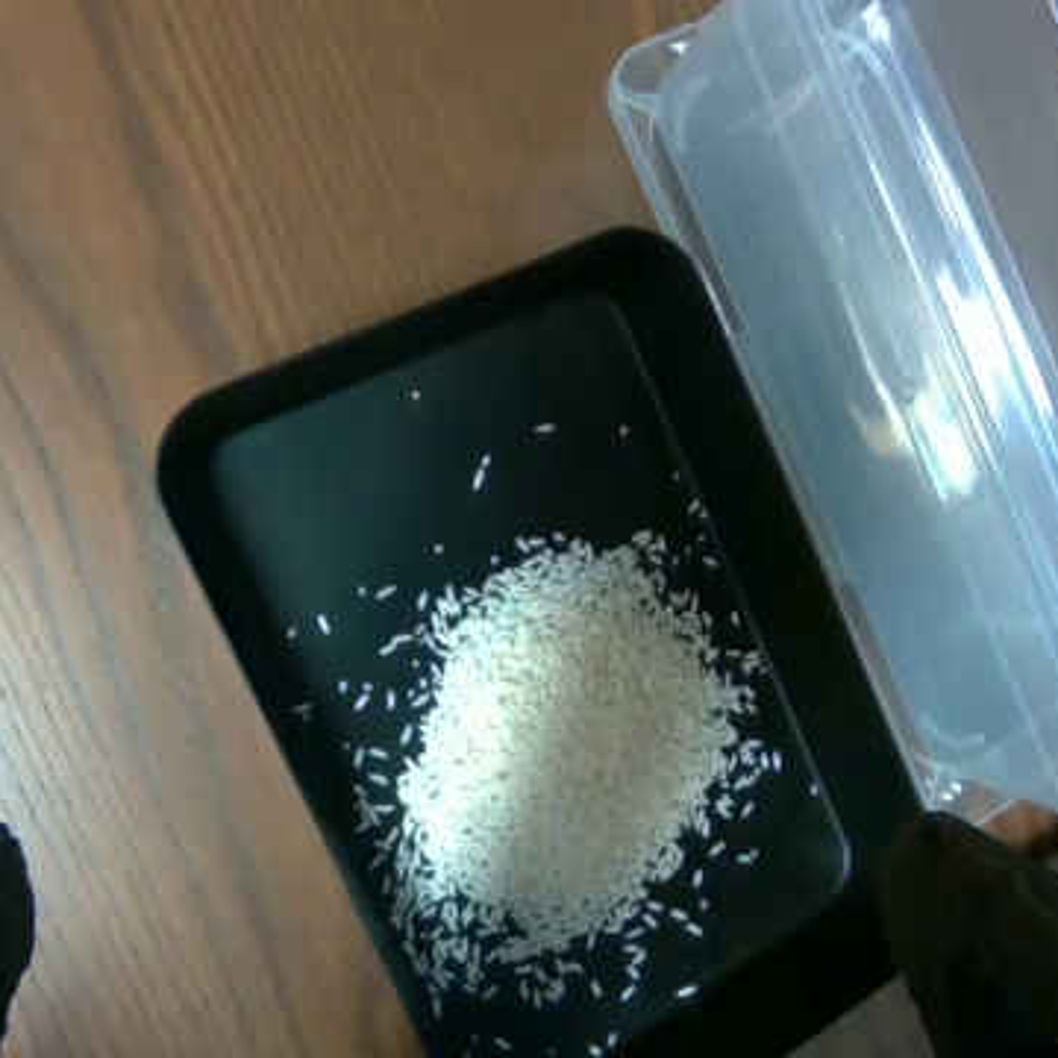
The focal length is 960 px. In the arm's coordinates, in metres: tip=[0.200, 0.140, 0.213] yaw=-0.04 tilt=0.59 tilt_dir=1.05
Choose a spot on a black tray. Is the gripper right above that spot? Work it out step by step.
Black tray: pixel (315, 465)
Where the gripper would land: (249, 676)
Offset right in the picture ≈ 0.020 m
Offset up in the picture ≈ 0.068 m
Picture right, in the arm's axes = (cos(yaw), sin(yaw)) = (cos(-0.04), sin(-0.04)) = (0.999, -0.040)
Picture up, in the arm's axes = (-sin(yaw), cos(yaw)) = (0.040, 0.999)
Move = offset right × picture right + offset up × picture up = 0.020 × (0.999, -0.040) + 0.068 × (0.040, 0.999) = (0.023, 0.067) m
New position = tip + move = (0.200, 0.140) + (0.023, 0.067) = (0.223, 0.207) m
Length of the move = √(0.023² + 0.067²) = 0.071 m
Lined up (within 0.02 m)? 0.071 ≥ 0.02, so no
